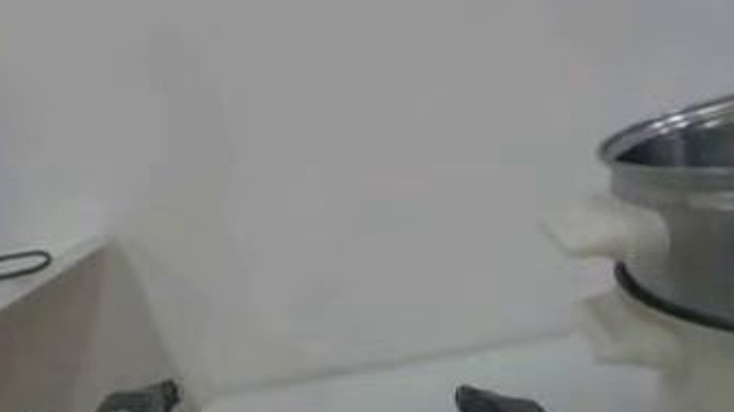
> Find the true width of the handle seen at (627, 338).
About 33 mm.
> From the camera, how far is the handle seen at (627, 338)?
About 374 mm.
